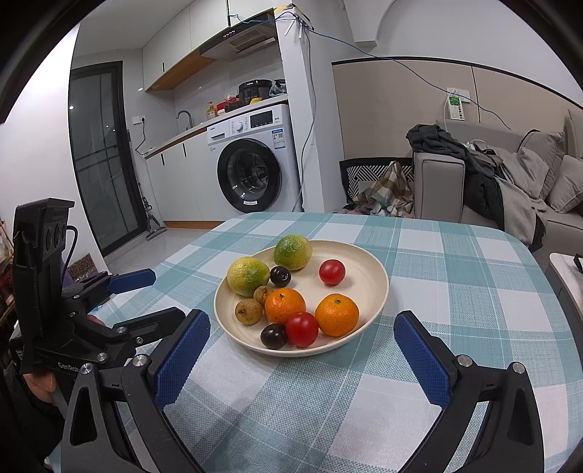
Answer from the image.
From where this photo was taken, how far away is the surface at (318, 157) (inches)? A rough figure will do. About 41 inches
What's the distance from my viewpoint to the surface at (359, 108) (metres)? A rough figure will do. About 1.19 metres
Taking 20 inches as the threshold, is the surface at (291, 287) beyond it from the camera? Nope
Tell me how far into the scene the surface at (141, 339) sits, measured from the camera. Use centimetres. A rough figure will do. About 10 centimetres
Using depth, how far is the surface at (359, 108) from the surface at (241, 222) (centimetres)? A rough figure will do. About 120 centimetres
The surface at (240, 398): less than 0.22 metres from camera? Yep
